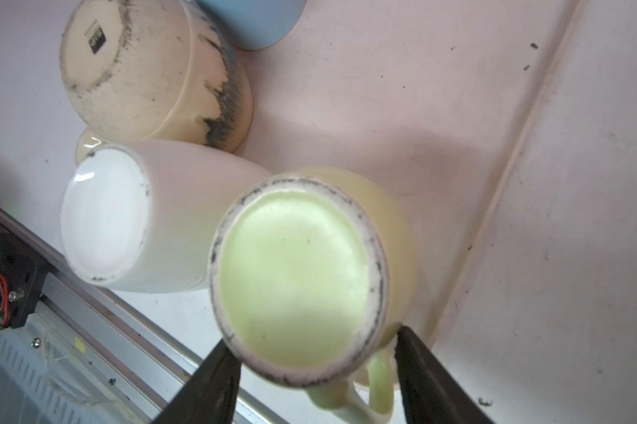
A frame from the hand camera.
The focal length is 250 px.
The white upside-down mug at <123, 213> must be brought in line with the gripper. Does it move left or right in the image?
A. left
B. right
Answer: B.
What camera-frame translation would place the white upside-down mug at <123, 213> exactly where the light green mug at <295, 277> is (left/right, up/down, forward/back)?
A. 6.7 cm left, then 1.6 cm down, then 2.5 cm back
B. 6.7 cm right, then 1.6 cm down, then 2.5 cm back
Answer: B.
